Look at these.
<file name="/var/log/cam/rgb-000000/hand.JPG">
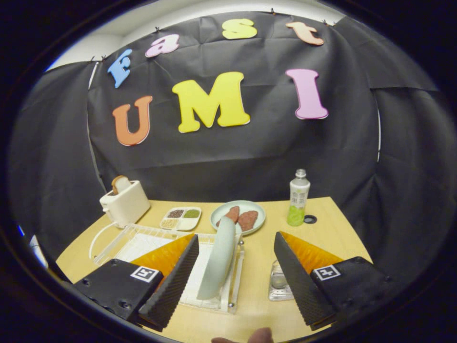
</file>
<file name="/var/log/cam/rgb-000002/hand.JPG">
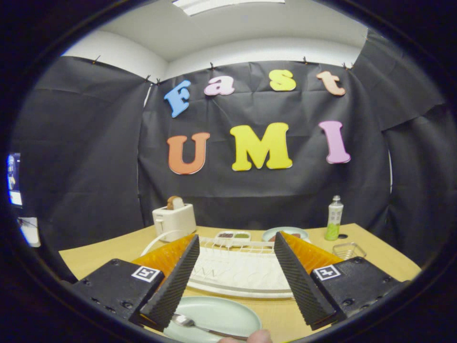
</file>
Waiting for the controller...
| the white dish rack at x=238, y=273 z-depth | 12.7 in. |
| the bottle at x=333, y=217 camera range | 18.2 in. |
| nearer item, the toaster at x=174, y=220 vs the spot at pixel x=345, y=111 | The toaster at x=174, y=220. |
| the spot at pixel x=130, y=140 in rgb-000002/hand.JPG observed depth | 38.6 in. |
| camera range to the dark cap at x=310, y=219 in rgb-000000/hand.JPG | 18.1 in. |
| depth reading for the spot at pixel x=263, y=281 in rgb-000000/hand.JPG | 10.3 in. |
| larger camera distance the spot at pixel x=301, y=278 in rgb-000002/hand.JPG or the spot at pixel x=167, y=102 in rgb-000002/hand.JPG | The spot at pixel x=167, y=102 in rgb-000002/hand.JPG. |
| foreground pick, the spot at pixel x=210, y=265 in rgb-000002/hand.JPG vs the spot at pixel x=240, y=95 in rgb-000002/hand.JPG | The spot at pixel x=210, y=265 in rgb-000002/hand.JPG. |
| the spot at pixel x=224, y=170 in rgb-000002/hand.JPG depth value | 35.5 in. |
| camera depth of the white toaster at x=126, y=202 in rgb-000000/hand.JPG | 20.3 in. |
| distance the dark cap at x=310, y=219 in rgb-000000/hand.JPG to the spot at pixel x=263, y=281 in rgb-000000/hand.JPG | 12.0 in. |
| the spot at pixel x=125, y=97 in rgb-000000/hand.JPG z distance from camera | 25.8 in. |
